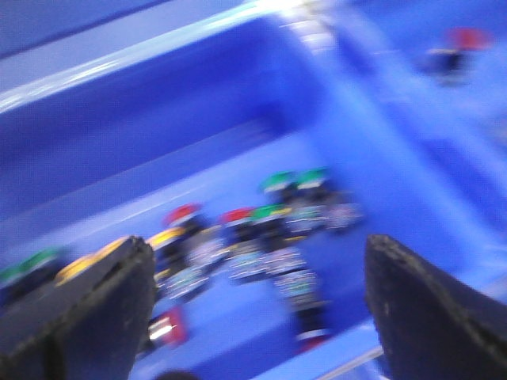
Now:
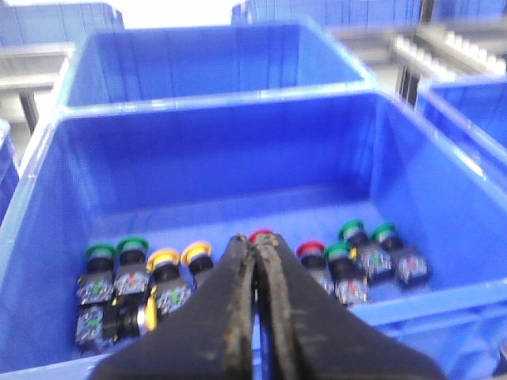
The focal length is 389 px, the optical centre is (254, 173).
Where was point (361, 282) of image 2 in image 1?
[293, 247]
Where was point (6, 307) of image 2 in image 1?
out of view
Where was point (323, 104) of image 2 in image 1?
[213, 45]
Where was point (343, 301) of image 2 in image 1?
[277, 275]
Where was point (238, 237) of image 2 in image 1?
on the gripper
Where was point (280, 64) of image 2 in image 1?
out of view
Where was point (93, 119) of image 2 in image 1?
out of view
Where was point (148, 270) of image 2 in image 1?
hidden
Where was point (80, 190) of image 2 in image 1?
out of view
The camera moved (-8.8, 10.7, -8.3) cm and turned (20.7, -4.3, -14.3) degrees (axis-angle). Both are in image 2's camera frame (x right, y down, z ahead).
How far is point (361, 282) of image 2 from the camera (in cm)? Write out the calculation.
Same point in image 1: (293, 247)
Lens distortion: small
Corrected for the turn = (293, 247) rotated by (-20.7, 4.3, 14.3) degrees = (289, 424)
Disparity in y = 424 − 282 = 142 px
Pixels from centre = 424 − 173 = 251 px
Depth = (focal length × move down − pixels from centre × move ahead) ÷ disparity = (389 × 10.7 − 251 × (-8.3)) ÷ 142 = (4162.3 − (-2083.3)) ÷ 142 = 6245.6 ÷ 142 = 44.0 cm
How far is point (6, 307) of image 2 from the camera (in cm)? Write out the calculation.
Same point in image 1: out of view, so can't triangulate
Depth ≈ 27.2 cm
